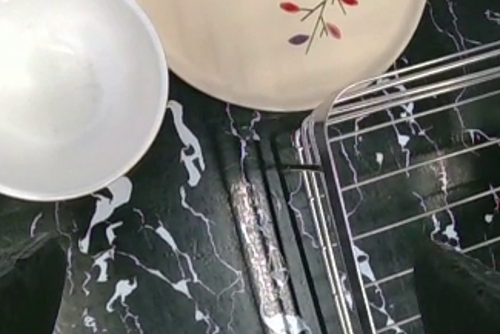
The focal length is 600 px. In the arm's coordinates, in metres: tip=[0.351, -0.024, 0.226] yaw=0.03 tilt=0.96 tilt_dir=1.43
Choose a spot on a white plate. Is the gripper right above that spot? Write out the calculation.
White plate: at (42, 73)
Spot straight below the gripper: (160, 228)
Error right in the image ≈ -0.068 m
Error up in the image ≈ 0.086 m
Image right, in the arm's axes = (cos(yaw), sin(yaw)) = (cos(0.03), sin(0.03)) = (1.000, 0.030)
Image up, in the arm's axes = (-sin(yaw), cos(yaw)) = (-0.030, 1.000)
Move = error right × image right + error up × image up = -0.068 × (1.000, 0.030) + 0.086 × (-0.030, 1.000) = (-0.071, 0.084) m
Goal = tip + move = (0.351, -0.024) + (-0.071, 0.084) = (0.280, 0.060) m
Distance to move = √((-0.071)² + 0.084²) = 0.110 m
Lined up (within 0.02 m)? 0.110 ≥ 0.02, so no
